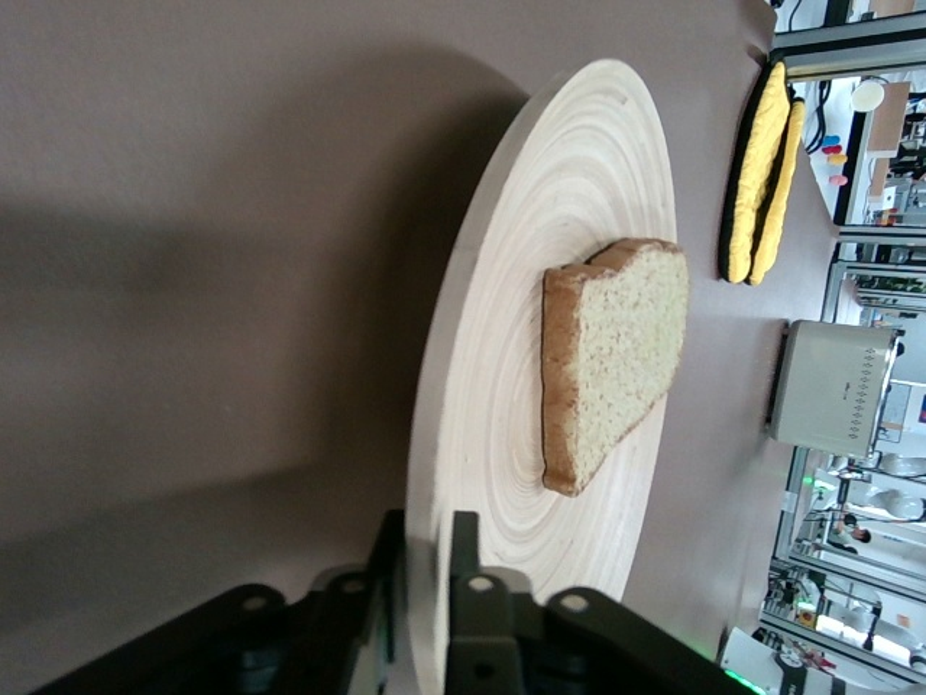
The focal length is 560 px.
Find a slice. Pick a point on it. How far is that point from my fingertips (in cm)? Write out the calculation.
Where the fingertips would meet: pixel (432, 566), depth ~ 16.4 cm
Slice: pixel (615, 310), depth ~ 27.7 cm
Ahead = object depth - fingertip depth = 27.7 - 16.4 = 11.3 cm
Right of the fingertips ~ 8.3 cm
Down from the fingertips ~ -8.4 cm
Total distance = sqrt(ahead**2 + right**2 + down**2) = sqrt(11.3**2 + 8.3**2 + (-8.4)**2) = 16.3 cm
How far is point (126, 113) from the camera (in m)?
0.133
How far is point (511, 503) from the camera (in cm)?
25.8
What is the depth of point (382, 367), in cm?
21.6
